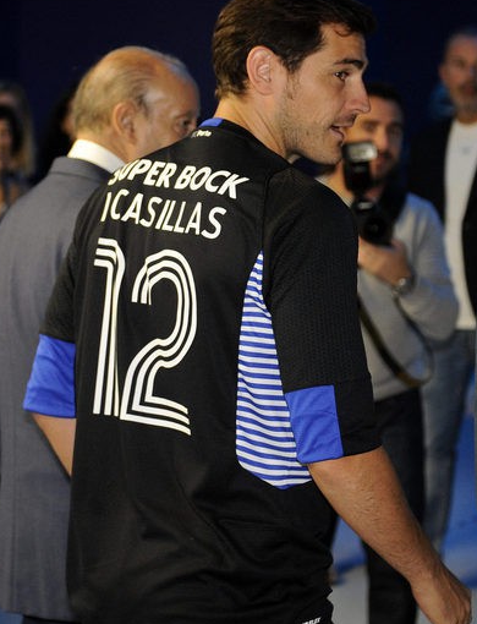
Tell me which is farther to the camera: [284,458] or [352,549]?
[352,549]

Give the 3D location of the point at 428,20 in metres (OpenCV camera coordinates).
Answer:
(1.33, -2.04, 8.85)

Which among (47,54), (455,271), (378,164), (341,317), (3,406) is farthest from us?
(47,54)

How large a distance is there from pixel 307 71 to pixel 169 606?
75 cm

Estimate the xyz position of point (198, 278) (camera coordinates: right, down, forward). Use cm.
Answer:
(-5, -4, 167)

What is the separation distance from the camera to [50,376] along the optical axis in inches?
77.7

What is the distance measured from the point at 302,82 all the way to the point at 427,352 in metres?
1.65

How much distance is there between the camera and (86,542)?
5.91 feet

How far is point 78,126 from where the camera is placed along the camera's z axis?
8.51 ft

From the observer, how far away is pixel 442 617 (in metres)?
1.74

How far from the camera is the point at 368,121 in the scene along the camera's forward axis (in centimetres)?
337

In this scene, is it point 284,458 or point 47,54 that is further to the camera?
point 47,54

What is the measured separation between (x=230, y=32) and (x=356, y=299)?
442 millimetres

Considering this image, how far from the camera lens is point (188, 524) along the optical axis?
1.67 metres

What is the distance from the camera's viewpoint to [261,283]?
164cm

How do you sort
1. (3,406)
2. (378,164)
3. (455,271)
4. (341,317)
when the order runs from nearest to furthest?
(341,317) → (3,406) → (378,164) → (455,271)

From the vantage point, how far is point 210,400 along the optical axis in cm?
166

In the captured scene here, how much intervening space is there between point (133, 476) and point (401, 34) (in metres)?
7.53

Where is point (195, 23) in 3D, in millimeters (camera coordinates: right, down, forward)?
(-197, -1305, 5725)

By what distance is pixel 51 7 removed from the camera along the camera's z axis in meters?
6.51

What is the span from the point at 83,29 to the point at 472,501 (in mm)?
2981

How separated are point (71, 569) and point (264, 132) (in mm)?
689

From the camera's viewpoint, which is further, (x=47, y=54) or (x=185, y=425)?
(x=47, y=54)
